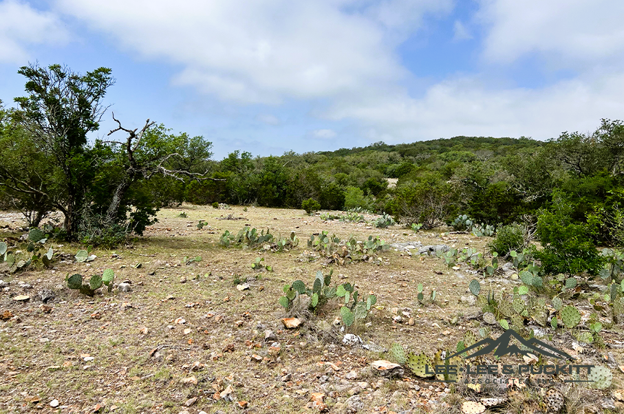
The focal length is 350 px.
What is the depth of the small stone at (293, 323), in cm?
425.0
